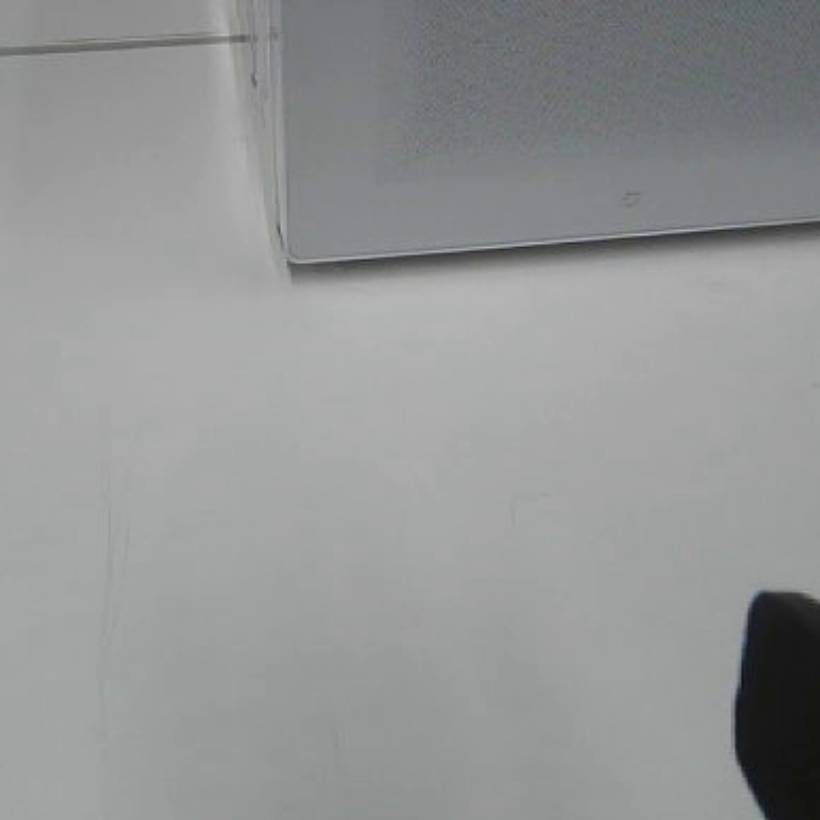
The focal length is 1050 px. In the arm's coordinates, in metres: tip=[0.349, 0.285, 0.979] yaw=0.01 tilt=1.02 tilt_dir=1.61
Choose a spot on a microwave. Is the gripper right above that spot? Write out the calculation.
Microwave: pixel (449, 109)
Spot straight below the gripper: below the image
Gap right in the image ~ 0.051 m
Gap up in the image ~ 0.363 m
Image right, in the arm's axes = (cos(yaw), sin(yaw)) = (cos(0.01), sin(0.01)) = (1.000, 0.010)
Image up, in the arm's axes = (-sin(yaw), cos(yaw)) = (-0.010, 1.000)
Move = gap right * image right + gap up * image up = 0.051 * (1.000, 0.010) + 0.363 * (-0.010, 1.000) = (0.047, 0.364) m
Goal = tip + move = (0.349, 0.285) + (0.047, 0.364) = (0.396, 0.649) m
Length of the move = sqrt(0.047**2 + 0.364**2) = 0.367 m
Lined up (within 0.02 m)? 0.367 >= 0.02, so no
